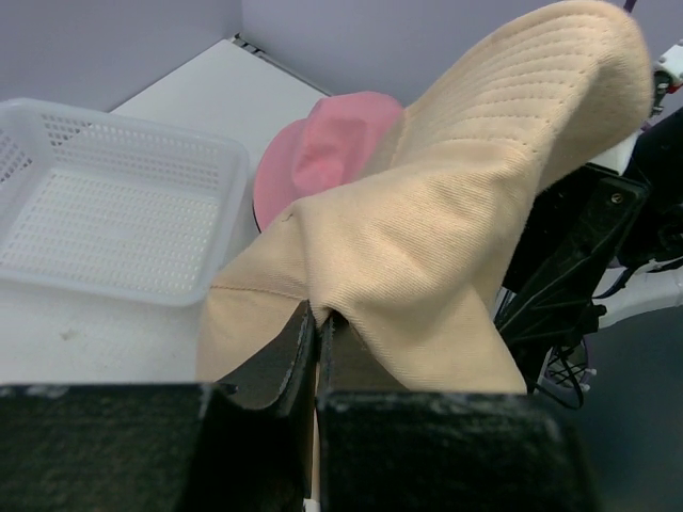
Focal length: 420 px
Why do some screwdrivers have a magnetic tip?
A magnetic tip helps hold steel screws in place while they are being driven.

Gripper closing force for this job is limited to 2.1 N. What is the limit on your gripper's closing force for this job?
My gripper's closing force is limited to 2.1 N.

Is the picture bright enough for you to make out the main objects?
Yes, the lighting is bright enough to see the main objects clearly.

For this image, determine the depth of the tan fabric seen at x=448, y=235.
Around 13.3 centimetres.

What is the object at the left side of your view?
It is an empty white basket with small holes in it.

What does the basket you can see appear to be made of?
White plastic

